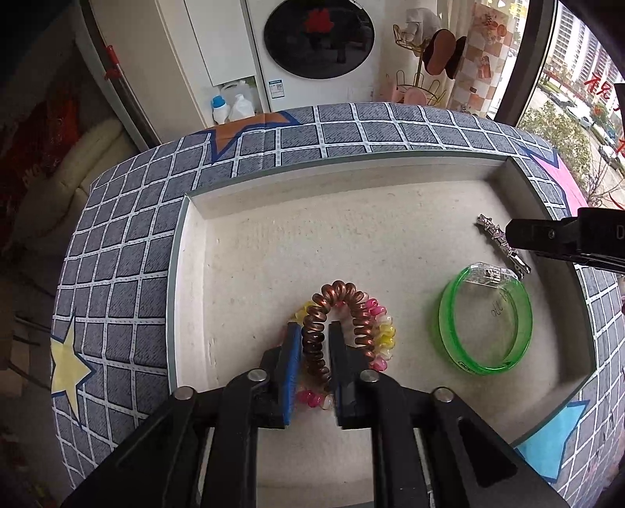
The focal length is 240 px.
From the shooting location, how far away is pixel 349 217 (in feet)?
0.565

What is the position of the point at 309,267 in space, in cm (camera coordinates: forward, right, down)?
(15.9, -0.4, 0.0)

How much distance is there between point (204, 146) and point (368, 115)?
188 mm

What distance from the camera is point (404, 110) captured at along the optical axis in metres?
0.226

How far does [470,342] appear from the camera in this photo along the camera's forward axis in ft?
0.416

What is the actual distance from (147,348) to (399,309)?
0.606 ft

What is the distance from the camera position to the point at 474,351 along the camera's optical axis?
12.4cm

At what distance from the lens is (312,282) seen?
0.505 feet

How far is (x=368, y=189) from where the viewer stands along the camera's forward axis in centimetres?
18.2

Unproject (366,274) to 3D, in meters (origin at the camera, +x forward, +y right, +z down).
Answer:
(0.153, 0.033, 0.005)

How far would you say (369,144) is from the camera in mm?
210

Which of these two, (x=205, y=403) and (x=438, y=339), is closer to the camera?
(x=205, y=403)

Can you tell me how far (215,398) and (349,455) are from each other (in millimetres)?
94

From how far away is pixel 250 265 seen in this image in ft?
0.535

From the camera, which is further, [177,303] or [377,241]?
[377,241]

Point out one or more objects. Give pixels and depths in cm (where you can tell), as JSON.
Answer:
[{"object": "green bangle", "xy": [478, 367]}, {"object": "grey checked tablecloth", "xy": [116, 312], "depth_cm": 15.9}, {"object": "star-studded hair clip", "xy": [492, 229], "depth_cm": 15.5}, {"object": "gold wire rack", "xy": [420, 66]}, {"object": "copper spiral hair tie", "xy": [340, 291]}, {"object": "shallow tray", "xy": [178, 293], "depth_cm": 13.2}]

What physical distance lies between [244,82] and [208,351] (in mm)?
1306
